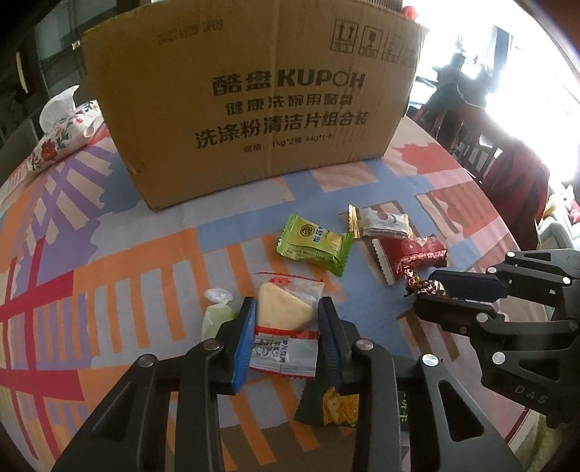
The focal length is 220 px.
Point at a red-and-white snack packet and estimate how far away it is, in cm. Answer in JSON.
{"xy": [409, 253], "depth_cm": 13.1}
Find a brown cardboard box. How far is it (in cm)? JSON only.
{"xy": [214, 96], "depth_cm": 9.8}
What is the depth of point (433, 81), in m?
1.909
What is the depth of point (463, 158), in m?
0.396
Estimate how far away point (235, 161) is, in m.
0.147
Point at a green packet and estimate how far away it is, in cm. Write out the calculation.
Position in the image: (303, 240)
Edges: (281, 233), (347, 255)
Span in the image = sqrt((347 - 281)^2 + (255 - 233)^2) = 70 px
Physical span: about 4.4 cm
Depth = focal length * physical span / span in the image = 220 * 4.4 / 70 = 13.8 cm
